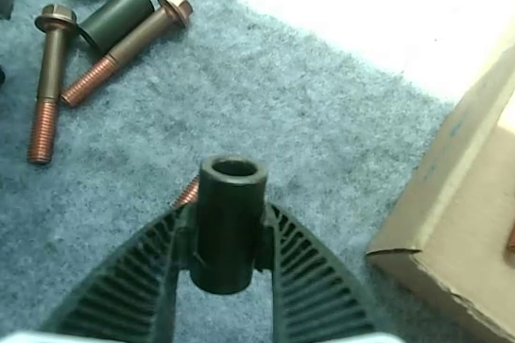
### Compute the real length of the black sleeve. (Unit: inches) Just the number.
1.5

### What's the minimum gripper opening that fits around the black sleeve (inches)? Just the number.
0.7

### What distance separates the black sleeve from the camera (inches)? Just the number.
4.4

